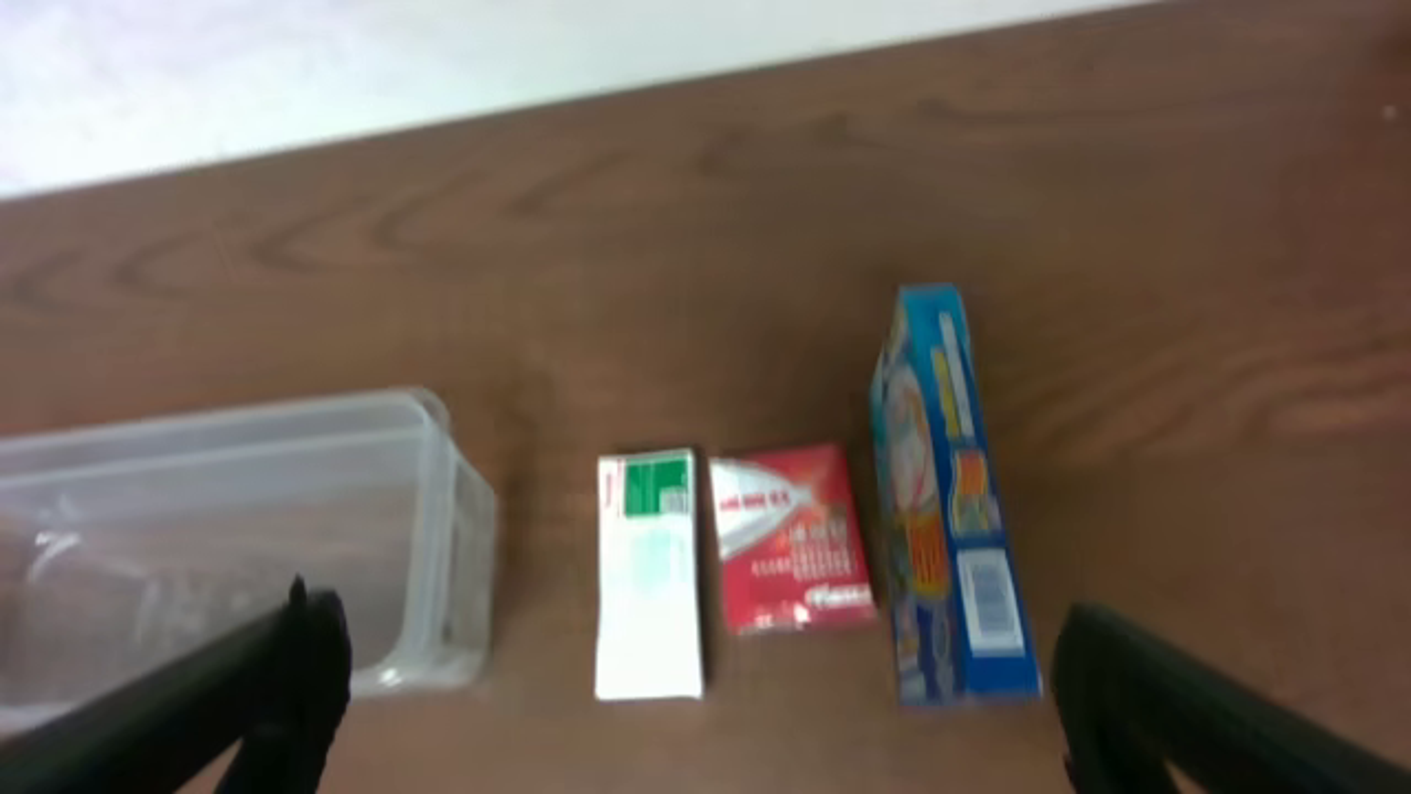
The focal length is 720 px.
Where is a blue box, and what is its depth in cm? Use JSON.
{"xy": [962, 636], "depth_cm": 25.1}
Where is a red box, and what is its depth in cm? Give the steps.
Position in the image: (796, 585)
Edges: (781, 450), (801, 628)
Size in pixels = √((801 - 781)² + (628 - 450)²) = 179 px
Real size ≈ 8.7 cm
Depth = focal length · real size / size in pixels = 720 · 8.7 / 179 = 35.0 cm
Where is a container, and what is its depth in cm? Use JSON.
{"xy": [168, 514], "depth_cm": 42.3}
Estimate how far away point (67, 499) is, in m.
0.384
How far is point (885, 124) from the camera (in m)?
0.502
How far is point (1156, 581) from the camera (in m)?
0.344
